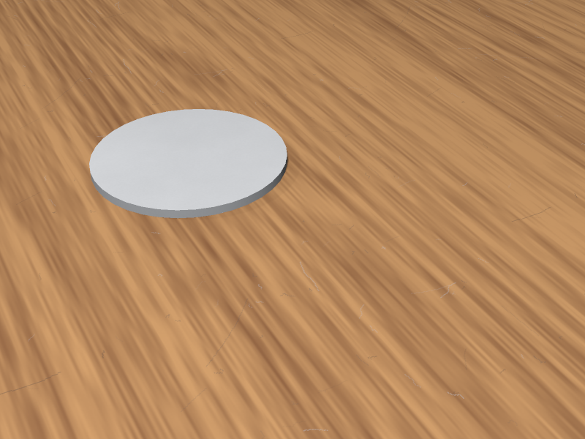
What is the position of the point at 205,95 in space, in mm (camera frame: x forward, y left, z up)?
(477, 45, 64)

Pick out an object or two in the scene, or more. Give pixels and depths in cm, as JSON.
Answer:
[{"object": "coaster", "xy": [188, 163], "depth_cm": 41.4}]

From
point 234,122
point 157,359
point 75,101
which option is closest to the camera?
point 157,359

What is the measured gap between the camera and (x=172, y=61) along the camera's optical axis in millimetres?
512

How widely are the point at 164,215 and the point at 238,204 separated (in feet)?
0.10

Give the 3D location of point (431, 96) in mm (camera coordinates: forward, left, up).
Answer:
(474, -71, 63)

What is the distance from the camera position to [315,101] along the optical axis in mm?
471

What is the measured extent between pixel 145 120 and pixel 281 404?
19.6cm

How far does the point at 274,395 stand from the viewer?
0.30 meters

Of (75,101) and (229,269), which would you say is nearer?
(229,269)

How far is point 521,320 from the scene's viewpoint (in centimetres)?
33.0

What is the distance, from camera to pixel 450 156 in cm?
42.5

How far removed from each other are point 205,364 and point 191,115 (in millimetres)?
171

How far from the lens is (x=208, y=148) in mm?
425

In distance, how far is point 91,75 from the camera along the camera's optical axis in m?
0.50

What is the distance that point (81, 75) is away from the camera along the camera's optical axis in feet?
1.63

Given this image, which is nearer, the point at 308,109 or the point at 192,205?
the point at 192,205
